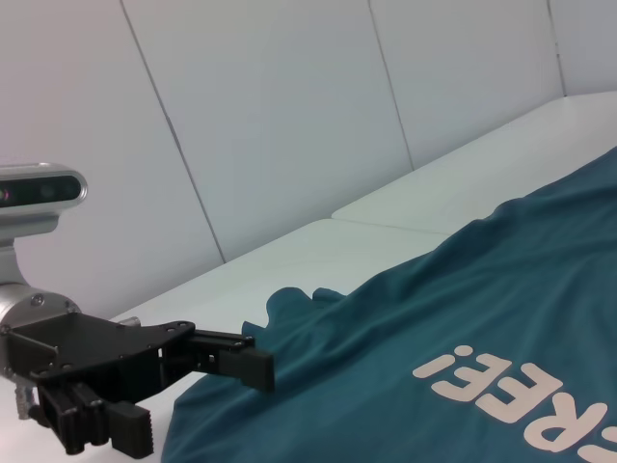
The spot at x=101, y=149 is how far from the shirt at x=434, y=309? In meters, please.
I get 0.538 meters.
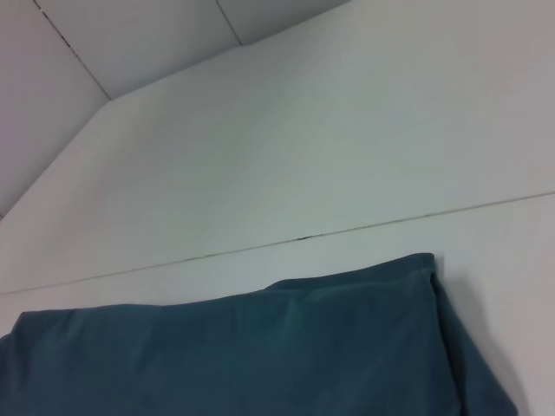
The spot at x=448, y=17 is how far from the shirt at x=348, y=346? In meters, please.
I get 0.481 meters.
